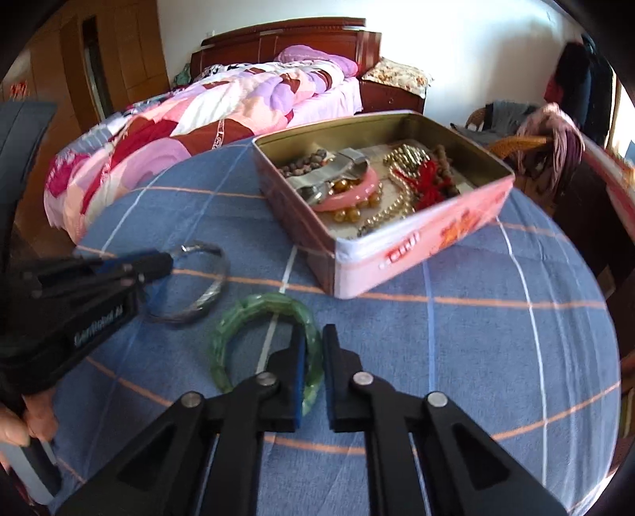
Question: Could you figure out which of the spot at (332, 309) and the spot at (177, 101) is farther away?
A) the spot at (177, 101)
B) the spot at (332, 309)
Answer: A)

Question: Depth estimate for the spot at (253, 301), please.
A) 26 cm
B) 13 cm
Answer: B)

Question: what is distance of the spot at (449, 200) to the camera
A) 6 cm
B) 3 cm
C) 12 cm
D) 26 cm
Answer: C)

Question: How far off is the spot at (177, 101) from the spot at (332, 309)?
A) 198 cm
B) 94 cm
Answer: B)

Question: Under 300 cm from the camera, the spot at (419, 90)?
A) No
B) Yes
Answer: B)

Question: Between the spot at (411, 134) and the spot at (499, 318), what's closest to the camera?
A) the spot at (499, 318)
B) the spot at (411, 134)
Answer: A)

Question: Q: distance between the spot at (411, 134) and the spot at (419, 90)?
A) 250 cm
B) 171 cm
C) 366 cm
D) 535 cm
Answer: B)

